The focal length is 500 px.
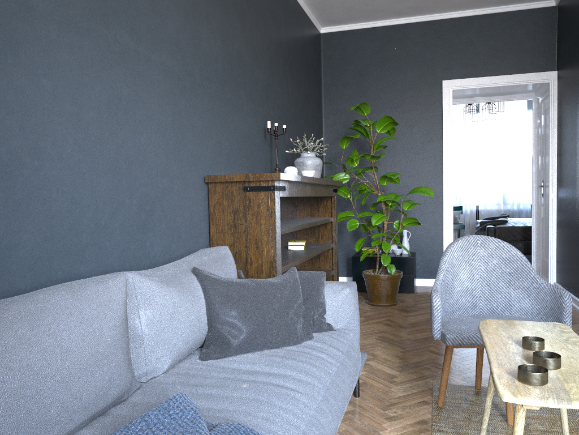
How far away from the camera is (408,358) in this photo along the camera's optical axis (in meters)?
3.18

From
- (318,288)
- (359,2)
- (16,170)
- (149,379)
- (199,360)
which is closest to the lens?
(16,170)

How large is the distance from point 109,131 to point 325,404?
136 centimetres

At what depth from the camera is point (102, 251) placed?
6.59 ft

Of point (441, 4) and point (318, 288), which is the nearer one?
point (318, 288)

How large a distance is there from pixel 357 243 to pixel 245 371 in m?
3.27

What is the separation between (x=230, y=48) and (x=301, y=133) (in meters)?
1.80

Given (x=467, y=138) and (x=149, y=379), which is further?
(x=467, y=138)

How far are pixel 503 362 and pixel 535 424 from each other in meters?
1.04

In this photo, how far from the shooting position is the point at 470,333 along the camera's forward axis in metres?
2.25

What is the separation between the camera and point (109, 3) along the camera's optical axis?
2.06 metres

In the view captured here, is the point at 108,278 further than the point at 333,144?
No

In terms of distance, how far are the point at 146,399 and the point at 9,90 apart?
1.06 metres

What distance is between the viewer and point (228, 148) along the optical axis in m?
3.23

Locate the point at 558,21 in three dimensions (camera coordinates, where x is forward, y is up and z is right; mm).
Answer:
(5132, 2082, 2752)

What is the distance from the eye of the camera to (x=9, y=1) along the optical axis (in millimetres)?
1576

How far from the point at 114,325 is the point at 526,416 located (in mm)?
1901

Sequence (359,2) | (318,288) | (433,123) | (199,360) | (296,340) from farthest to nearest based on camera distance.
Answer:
(433,123) → (359,2) → (318,288) → (296,340) → (199,360)

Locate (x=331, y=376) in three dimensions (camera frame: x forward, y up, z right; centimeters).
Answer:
(187, -56, 15)

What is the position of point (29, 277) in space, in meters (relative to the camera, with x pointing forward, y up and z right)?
(1.65, -0.17, -0.85)

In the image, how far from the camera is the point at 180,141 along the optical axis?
8.61ft

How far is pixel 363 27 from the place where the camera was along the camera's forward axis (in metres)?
5.73

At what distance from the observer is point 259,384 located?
5.43 ft
